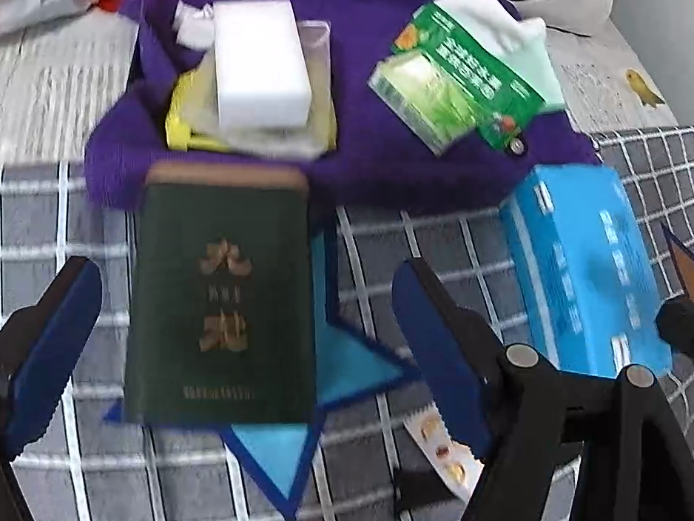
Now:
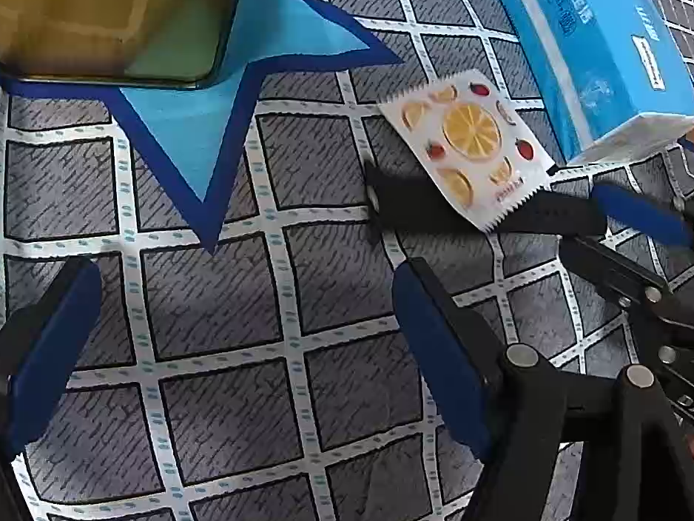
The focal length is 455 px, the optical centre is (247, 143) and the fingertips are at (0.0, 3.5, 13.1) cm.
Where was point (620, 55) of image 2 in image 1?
[595, 363]
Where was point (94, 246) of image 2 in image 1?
out of view
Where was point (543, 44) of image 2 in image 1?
[544, 330]
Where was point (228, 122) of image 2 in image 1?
[303, 447]
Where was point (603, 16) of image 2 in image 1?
[590, 327]
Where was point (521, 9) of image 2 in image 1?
[533, 297]
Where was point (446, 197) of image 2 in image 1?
[445, 482]
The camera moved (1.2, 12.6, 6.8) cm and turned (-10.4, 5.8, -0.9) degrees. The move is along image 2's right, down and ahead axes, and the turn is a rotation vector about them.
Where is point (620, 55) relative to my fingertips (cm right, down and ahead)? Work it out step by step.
Same point in image 1: (595, 363)
Lens distortion: too large to triangulate
Depth by eye ≈ 14.2 cm
Right of the camera ≈ 15.8 cm
Down from the camera ≈ -3.7 cm
Offset = (right, down, depth) - fingertips = (15.8, -3.7, 14.2) - (0.0, 3.5, 13.1) = (15.8, -7.2, 1.1) cm
Between the fingers? no
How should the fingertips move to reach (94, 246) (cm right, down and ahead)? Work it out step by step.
Same point in image 1: out of view, so can't triangulate
Depth by eye ≈ 12.7 cm
Right of the camera ≈ -4.5 cm
Down from the camera ≈ 3.1 cm
Offset = (right, down, depth) - fingertips = (-4.5, 3.1, 12.7) - (0.0, 3.5, 13.1) = (-4.5, -0.4, -0.4) cm
Between the fingers? maybe
